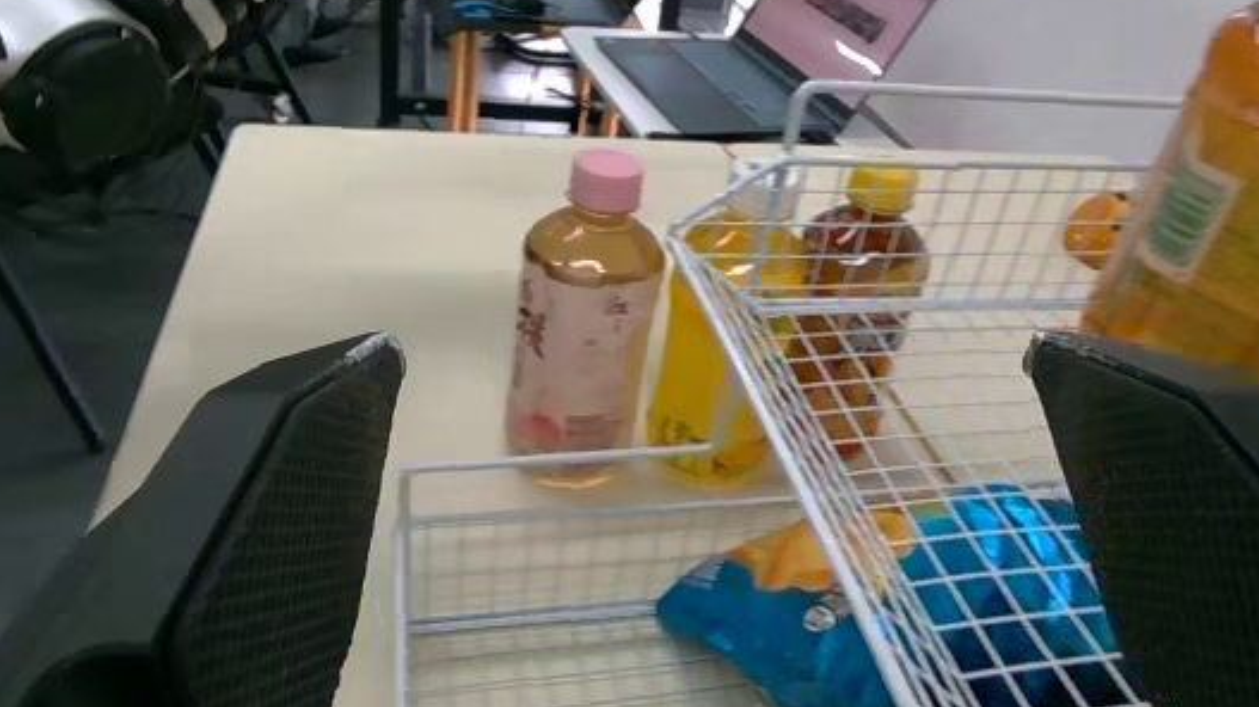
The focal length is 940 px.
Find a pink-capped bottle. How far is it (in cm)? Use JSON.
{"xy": [591, 275], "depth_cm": 38.7}
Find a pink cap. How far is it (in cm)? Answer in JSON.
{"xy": [607, 175], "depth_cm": 38.5}
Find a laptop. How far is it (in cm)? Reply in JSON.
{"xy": [834, 17], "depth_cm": 127.0}
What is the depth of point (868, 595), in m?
0.173
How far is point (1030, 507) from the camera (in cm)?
31.4
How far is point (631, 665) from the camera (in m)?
0.360
